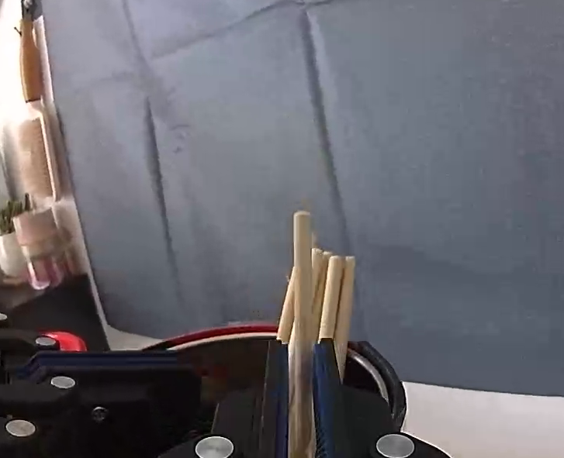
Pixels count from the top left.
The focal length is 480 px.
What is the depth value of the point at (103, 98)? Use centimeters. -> approx. 49.3cm
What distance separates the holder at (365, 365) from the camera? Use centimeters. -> approx. 14.6cm
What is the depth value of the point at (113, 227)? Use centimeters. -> approx. 54.6cm
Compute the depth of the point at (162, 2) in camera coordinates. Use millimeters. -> approx. 409mm
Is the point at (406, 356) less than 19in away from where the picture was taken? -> yes
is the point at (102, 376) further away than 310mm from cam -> no
